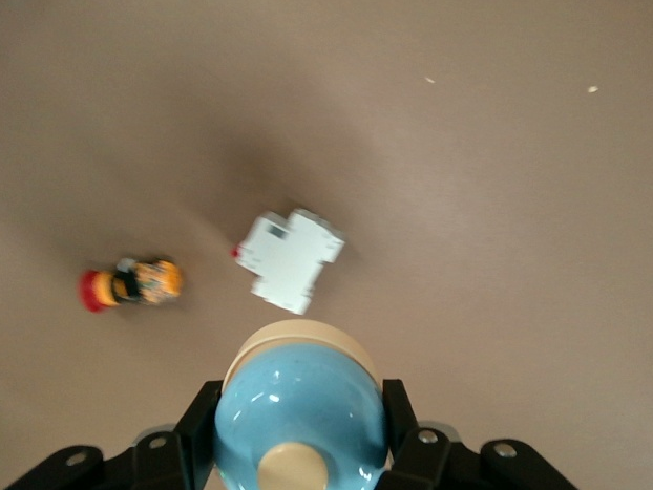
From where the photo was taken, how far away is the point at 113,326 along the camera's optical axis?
0.386 meters

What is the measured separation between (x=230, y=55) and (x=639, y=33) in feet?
1.038

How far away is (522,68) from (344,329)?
262mm

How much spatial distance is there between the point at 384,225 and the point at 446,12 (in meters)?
0.172

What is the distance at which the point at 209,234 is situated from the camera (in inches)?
14.19

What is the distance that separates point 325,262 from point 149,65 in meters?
0.219

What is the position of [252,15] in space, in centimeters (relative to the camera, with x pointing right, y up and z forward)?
(-5.8, 18.1, 32.0)

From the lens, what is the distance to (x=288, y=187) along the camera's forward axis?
13.68 inches

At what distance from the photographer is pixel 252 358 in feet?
0.450

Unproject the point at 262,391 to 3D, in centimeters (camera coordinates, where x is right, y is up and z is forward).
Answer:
(-2.0, -4.5, 12.5)

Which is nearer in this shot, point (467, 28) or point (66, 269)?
point (467, 28)

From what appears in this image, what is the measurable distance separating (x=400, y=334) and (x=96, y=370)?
0.299m

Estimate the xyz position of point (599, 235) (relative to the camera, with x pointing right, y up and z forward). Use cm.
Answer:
(23.2, 0.8, 34.0)

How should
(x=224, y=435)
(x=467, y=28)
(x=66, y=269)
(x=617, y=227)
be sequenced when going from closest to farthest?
(x=224, y=435) < (x=467, y=28) < (x=617, y=227) < (x=66, y=269)

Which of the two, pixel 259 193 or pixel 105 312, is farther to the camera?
pixel 105 312

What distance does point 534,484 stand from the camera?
0.297ft

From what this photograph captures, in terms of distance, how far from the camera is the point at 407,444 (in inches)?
4.26

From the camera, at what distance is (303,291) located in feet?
1.084

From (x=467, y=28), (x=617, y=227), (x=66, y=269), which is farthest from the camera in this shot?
(x=66, y=269)

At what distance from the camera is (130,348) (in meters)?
0.390

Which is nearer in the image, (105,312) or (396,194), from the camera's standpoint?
(396,194)

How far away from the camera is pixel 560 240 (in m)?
0.343

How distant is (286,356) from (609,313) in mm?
346
